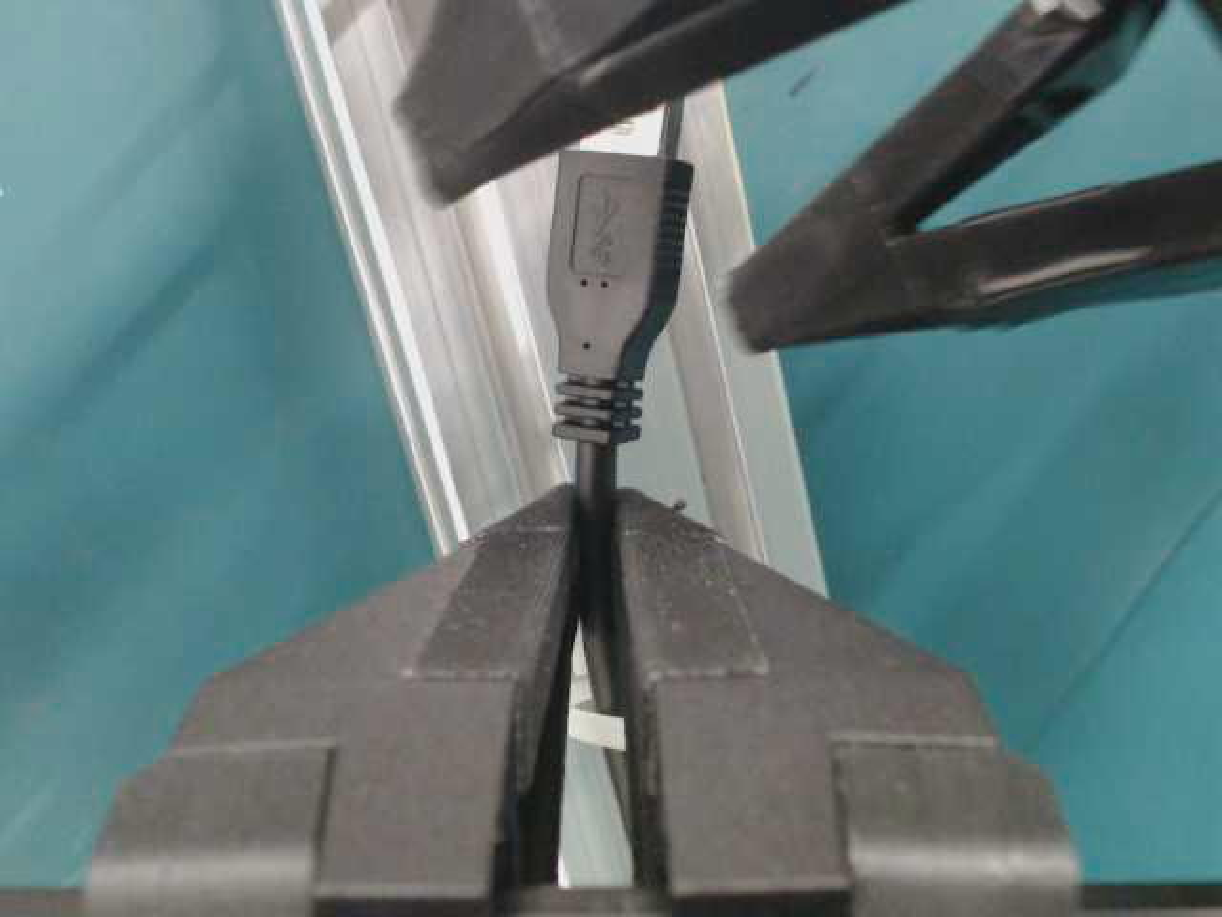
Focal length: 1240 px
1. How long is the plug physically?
My estimate is 0.035 m.
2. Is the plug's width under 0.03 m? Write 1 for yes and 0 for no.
1
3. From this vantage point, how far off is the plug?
0.148 m.
